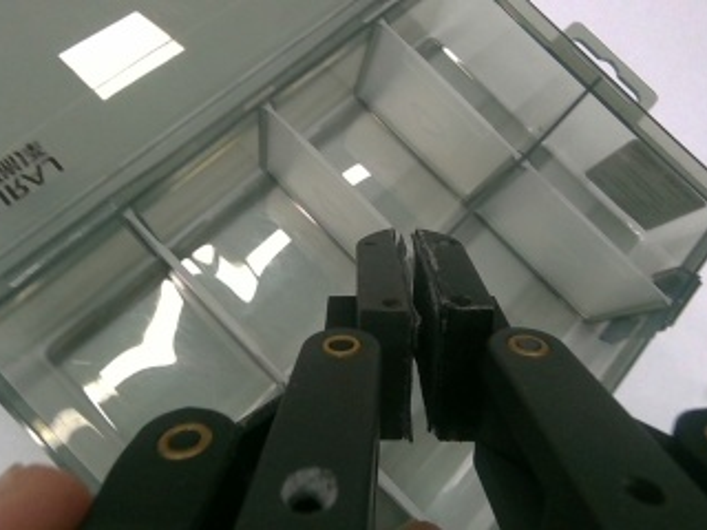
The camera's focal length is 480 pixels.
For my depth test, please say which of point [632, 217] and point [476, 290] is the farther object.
point [632, 217]

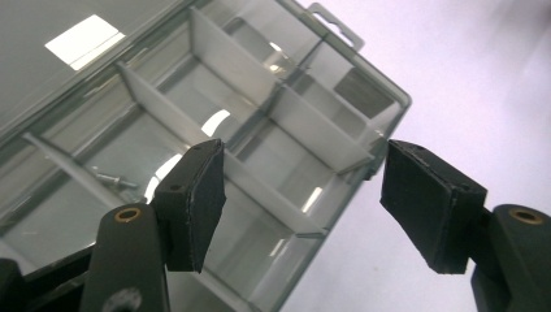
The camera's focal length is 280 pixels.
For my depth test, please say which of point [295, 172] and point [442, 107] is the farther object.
point [442, 107]

